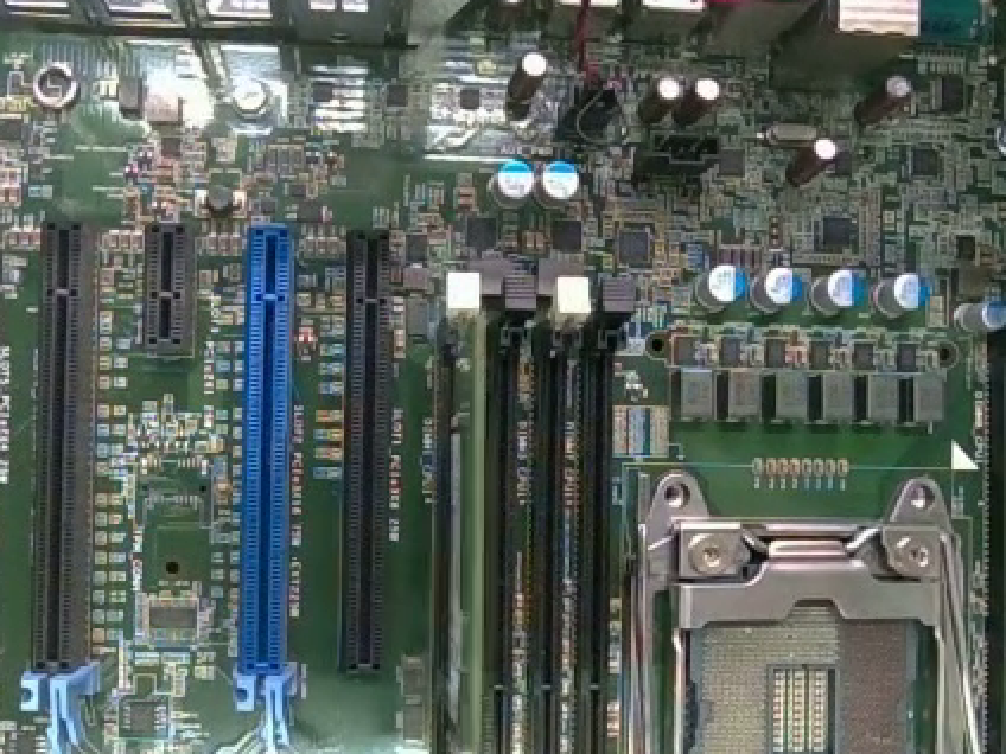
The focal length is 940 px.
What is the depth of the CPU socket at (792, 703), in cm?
21.2
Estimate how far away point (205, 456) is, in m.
0.20
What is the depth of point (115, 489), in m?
0.20
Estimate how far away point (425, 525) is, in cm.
20.0
